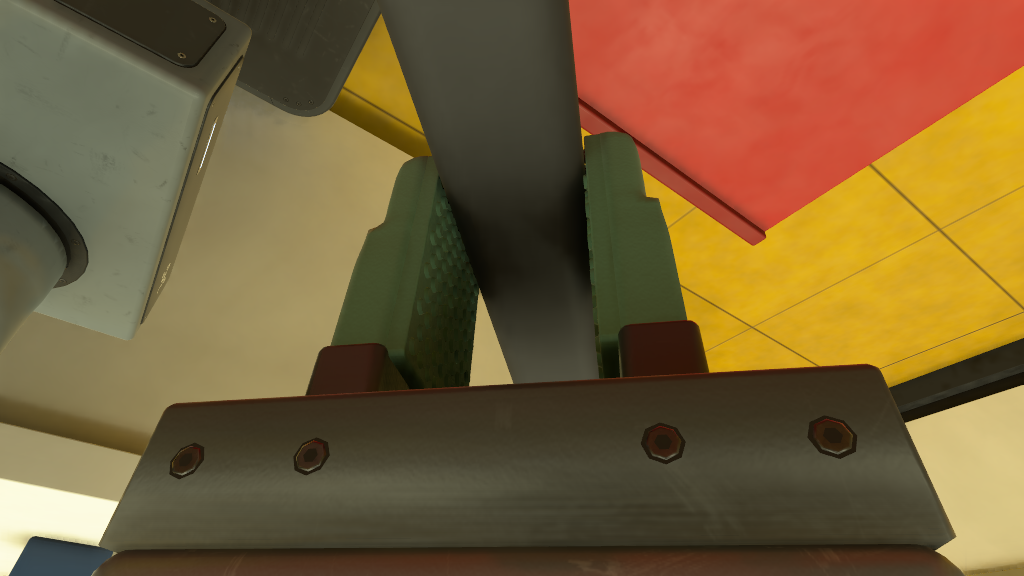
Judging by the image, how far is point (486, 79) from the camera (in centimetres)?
8.9

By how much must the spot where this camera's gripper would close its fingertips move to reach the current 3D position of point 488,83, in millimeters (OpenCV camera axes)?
(-7, -15, -41)

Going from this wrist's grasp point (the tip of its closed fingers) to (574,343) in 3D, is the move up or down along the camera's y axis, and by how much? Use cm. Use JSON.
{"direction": "down", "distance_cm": 3.4}

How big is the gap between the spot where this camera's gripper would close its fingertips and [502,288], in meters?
0.020

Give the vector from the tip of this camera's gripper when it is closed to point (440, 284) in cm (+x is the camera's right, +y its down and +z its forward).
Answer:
(-1.8, 1.8, -2.2)

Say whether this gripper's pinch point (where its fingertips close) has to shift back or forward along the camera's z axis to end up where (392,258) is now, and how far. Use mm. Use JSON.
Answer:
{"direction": "back", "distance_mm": 32}

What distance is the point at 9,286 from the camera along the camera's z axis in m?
0.330

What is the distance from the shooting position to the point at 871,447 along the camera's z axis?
0.057 metres

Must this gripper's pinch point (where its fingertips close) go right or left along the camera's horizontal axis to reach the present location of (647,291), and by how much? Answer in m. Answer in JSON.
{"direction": "right", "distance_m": 0.017}

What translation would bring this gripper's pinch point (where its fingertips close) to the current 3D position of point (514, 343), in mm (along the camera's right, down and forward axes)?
(-3, 34, 19)

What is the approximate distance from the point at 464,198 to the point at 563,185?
0.066ft

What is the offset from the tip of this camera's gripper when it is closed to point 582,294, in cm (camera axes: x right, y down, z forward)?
(1.4, 2.1, 0.3)

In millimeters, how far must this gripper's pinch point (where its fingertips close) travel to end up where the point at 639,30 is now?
197

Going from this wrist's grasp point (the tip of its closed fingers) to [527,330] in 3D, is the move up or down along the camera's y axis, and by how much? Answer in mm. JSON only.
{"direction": "down", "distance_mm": 30}

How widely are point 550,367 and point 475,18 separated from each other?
3.97 inches

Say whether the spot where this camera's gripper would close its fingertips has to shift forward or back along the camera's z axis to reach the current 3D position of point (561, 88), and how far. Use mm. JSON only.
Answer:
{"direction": "back", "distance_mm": 38}

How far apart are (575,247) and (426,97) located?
0.046 m

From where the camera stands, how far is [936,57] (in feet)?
0.927

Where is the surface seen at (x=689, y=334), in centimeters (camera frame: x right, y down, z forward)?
(2.5, 0.7, 7.6)

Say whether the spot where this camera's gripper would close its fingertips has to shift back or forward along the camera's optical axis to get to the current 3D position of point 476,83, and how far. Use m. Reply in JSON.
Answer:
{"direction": "back", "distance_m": 0.041}
